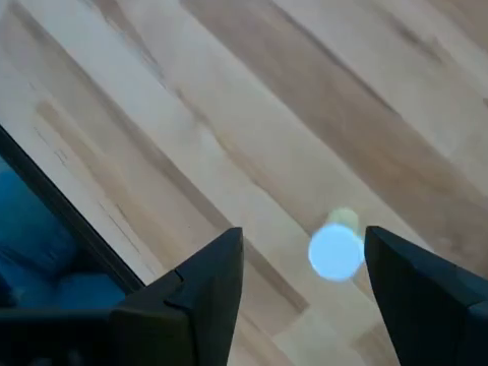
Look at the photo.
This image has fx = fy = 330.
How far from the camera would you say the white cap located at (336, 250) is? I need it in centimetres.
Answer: 16.4 cm
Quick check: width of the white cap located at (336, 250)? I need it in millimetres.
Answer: 27 mm
